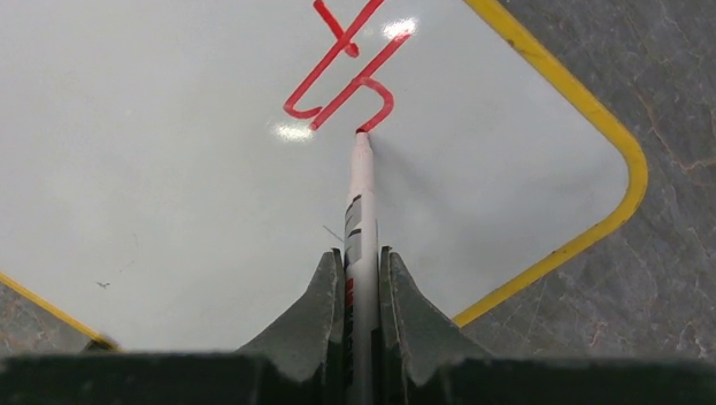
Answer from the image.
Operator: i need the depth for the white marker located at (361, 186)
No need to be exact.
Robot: About 6 in.
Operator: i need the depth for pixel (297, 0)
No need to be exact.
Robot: About 6 in.
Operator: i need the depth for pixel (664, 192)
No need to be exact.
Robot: About 16 in.
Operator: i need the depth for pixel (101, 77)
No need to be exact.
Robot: About 8 in.
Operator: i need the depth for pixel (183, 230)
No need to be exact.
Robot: About 9 in.
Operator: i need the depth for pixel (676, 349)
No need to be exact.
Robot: About 16 in.
